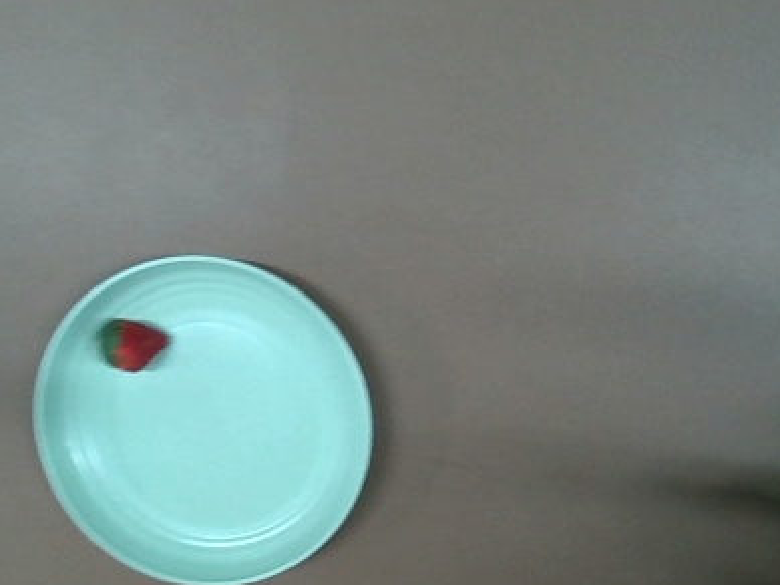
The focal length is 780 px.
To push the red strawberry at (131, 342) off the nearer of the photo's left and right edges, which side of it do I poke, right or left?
right
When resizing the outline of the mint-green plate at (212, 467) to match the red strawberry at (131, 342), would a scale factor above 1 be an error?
yes
